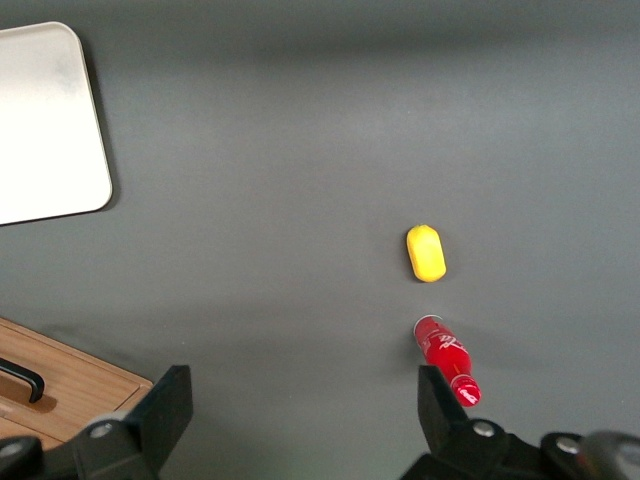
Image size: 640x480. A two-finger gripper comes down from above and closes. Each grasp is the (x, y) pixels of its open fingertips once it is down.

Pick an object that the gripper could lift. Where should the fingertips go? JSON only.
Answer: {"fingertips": [[401, 258], [444, 247]]}

